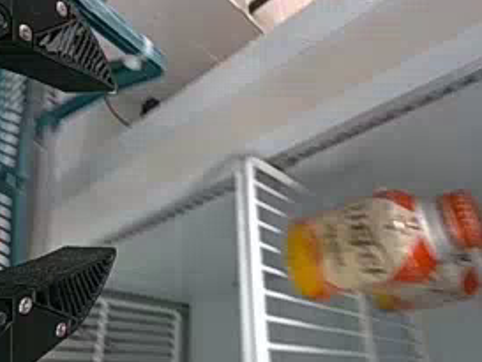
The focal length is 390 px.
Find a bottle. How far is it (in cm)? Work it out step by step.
Position in the image: (371, 246)
Edge pixels: (377, 193), (392, 284)
Size in the image = sqrt((392 - 377)**2 + (284 - 193)**2) = 92 px
Real size ~ 6.0 cm
Depth = focal length * real size / size in the image = 390 * 6.0 / 92 = 25.4 cm
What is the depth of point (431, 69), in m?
0.249
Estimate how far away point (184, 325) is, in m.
0.778
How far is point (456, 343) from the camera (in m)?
0.459
